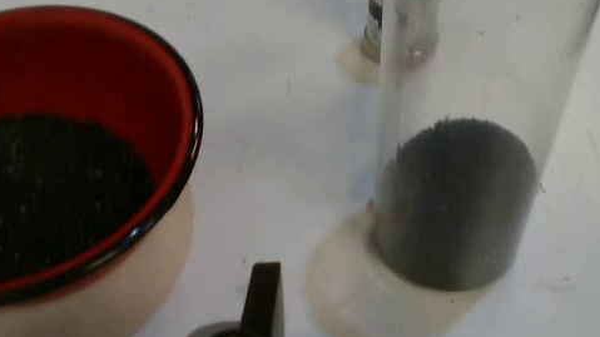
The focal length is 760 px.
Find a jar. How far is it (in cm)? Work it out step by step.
Position in the image: (475, 90)
Edges: (381, 44), (573, 78)
Size in pixels = sqrt((573 - 381)^2 + (78 - 44)^2) = 195 px
Actual size ≈ 6.0 cm
Distance from the camera = focal length * actual size / size in pixels = 760 * 6.0 / 195 = 23.4 cm
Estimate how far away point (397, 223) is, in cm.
29.8
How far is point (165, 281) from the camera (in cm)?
33.0
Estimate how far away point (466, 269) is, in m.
0.30
